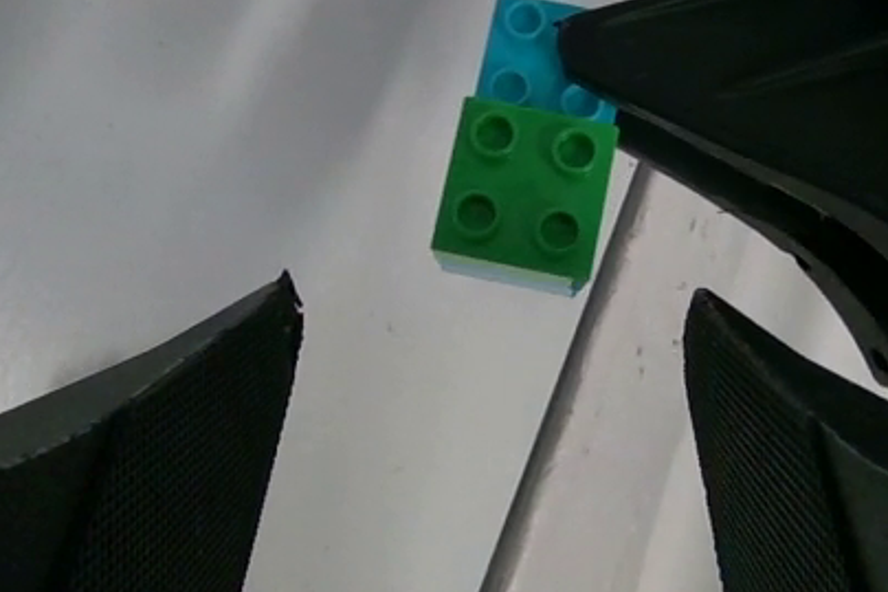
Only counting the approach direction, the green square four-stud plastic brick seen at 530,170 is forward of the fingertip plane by 30 millimetres.
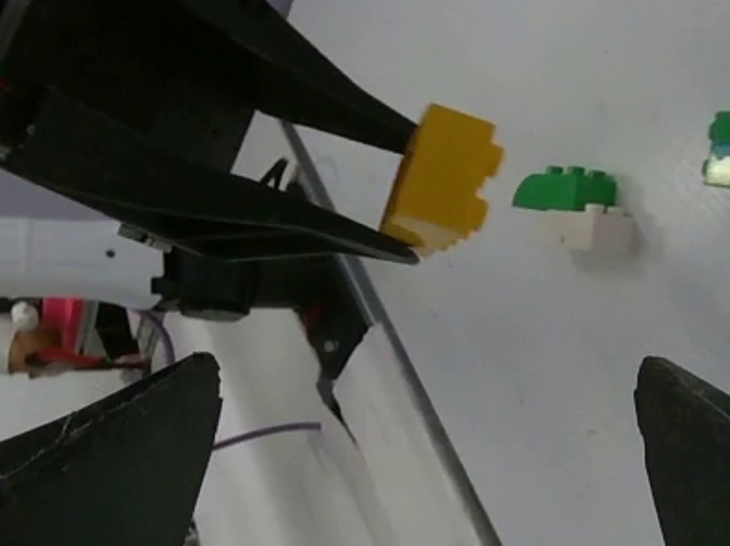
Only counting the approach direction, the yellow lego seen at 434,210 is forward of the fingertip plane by 60 millimetres.
